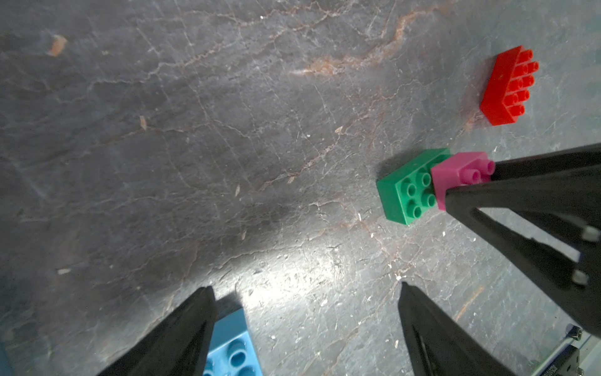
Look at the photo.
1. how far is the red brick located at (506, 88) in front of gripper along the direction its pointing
15.0 cm forward.
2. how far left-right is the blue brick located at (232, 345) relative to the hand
I'd say 3.6 cm left.
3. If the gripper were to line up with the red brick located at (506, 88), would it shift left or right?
The red brick located at (506, 88)? right.
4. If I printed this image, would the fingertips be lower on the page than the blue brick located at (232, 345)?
No.
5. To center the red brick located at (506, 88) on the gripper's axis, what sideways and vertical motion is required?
Go 19.0 cm right and 7.4 cm up.
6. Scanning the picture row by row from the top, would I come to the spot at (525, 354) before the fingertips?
No.
